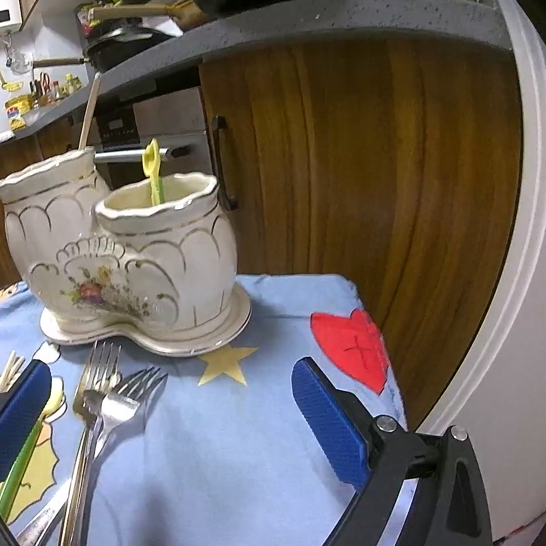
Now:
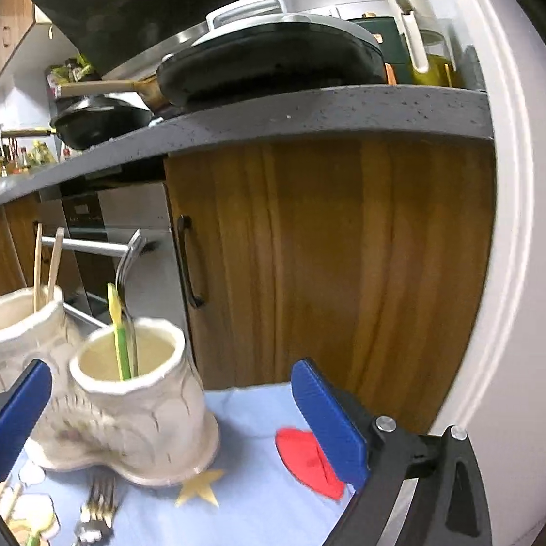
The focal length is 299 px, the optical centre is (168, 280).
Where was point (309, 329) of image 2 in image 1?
[344, 231]
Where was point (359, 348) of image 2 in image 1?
[395, 254]
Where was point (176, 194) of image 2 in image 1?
[210, 96]
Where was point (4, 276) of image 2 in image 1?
hidden
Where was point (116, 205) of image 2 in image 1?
[151, 114]
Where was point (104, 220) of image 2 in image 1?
[138, 130]
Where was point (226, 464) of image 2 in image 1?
[256, 341]
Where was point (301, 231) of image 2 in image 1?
[334, 127]
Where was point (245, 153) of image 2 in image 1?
[278, 53]
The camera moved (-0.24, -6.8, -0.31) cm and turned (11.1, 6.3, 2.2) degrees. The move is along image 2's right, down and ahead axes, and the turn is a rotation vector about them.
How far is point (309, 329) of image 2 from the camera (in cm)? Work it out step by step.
In image 1: (344, 231)
Lens distortion: too large to triangulate
Estimated depth ≈ 35.9 cm
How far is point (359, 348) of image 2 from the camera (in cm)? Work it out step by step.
In image 1: (395, 254)
Lens distortion: too large to triangulate
Estimated depth ≈ 30.9 cm
